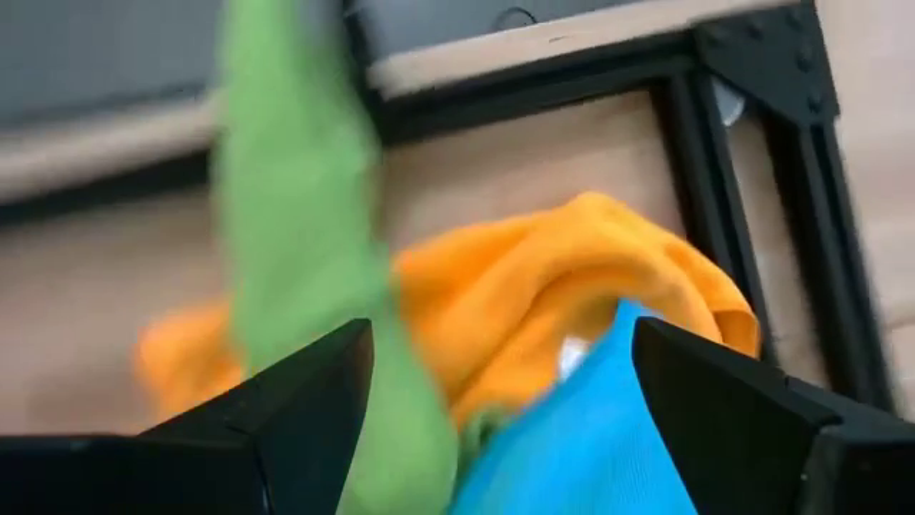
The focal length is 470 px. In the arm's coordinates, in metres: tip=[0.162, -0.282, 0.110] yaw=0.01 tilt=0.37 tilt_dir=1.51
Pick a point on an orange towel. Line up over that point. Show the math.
Orange towel: at (512, 285)
Where the gripper would land: (483, 302)
Offset right in the picture: about 0.013 m
Offset up in the picture: about 0.008 m
Picture right, in the arm's axes = (cos(yaw), sin(yaw)) = (cos(0.01), sin(0.01)) = (1.000, 0.010)
Picture up, in the arm's axes = (-sin(yaw), cos(yaw)) = (-0.010, 1.000)
Move = offset right * picture right + offset up * picture up = 0.013 * (1.000, 0.010) + 0.008 * (-0.010, 1.000) = (0.013, 0.008) m
Goal = tip + move = (0.162, -0.282) + (0.013, 0.008) = (0.175, -0.274) m
Length of the move = sqrt(0.013^2 + 0.008^2) = 0.015 m
Lined up to begin with (within 0.02 m)? 0.015 < 0.02, so yes
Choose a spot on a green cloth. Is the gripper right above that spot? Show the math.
Green cloth: at (309, 266)
Where the gripper would land: (483, 302)
Offset right in the picture: about -0.070 m
Offset up in the picture: about 0.017 m
Picture right, in the arm's axes = (cos(yaw), sin(yaw)) = (cos(0.01), sin(0.01)) = (1.000, 0.010)
Picture up, in the arm's axes = (-sin(yaw), cos(yaw)) = (-0.010, 1.000)
Move = offset right * picture right + offset up * picture up = -0.070 * (1.000, 0.010) + 0.017 * (-0.010, 1.000) = (-0.070, 0.016) m
Goal = tip + move = (0.162, -0.282) + (-0.070, 0.016) = (0.092, -0.266) m
Length of the move = sqrt((-0.070)^2 + 0.016^2) = 0.072 m
Lined up (within 0.02 m)? 0.072 >= 0.02, so no
